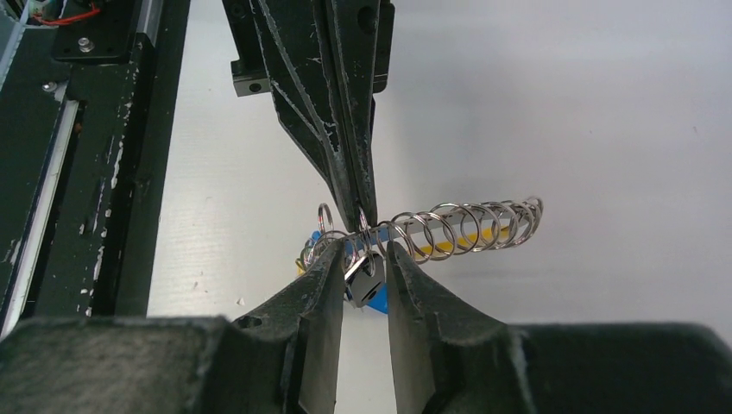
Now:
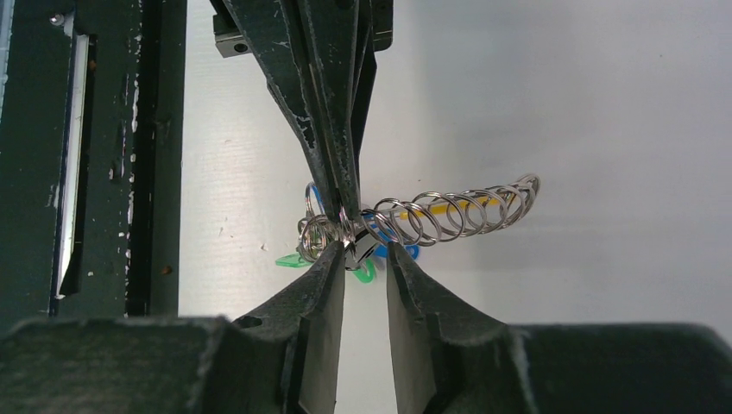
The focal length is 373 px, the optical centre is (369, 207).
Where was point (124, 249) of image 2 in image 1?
[85, 307]
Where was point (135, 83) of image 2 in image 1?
[120, 143]
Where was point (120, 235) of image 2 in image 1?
[82, 291]
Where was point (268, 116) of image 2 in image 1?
[251, 175]
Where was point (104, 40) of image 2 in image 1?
[94, 106]
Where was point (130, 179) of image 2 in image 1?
[102, 234]
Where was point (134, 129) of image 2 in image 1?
[113, 186]
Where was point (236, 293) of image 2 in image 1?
hidden
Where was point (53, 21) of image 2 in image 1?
[45, 87]
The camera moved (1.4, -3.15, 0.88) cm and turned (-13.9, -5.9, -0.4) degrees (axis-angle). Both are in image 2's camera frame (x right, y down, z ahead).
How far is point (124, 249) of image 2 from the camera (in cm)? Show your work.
In image 1: (85, 307)
Lens distortion: small
Without the rotation = (85, 307) rotated by (13.9, 5.9, 0.4) degrees = (149, 209)
Shift in y = 209 - 249 = -40 px
Pixels from centre = 209 - 207 = 2 px
Depth = (focal length × move down - pixels from centre × move ahead) / shift = (373 × (-3.15) - 2 × 0.88) / (-40) = (-1174.95 - 1.76) / (-40) = -1176.71 / (-40) = 29.4 cm
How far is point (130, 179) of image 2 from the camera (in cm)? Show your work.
In image 1: (102, 234)
Lens distortion: small
Without the rotation = (102, 234) rotated by (13.9, 5.9, 0.4) degrees = (154, 142)
Shift in y = 142 - 179 = -37 px
Pixels from centre = 142 - 207 = -65 px
Depth = (focal length × move down - pixels from centre × move ahead) / shift = (373 × (-3.15) - (-65) × 0.88) / (-37) = (-1174.95 - (-57.2)) / (-37) = -1117.75 / (-37) = 30.2 cm
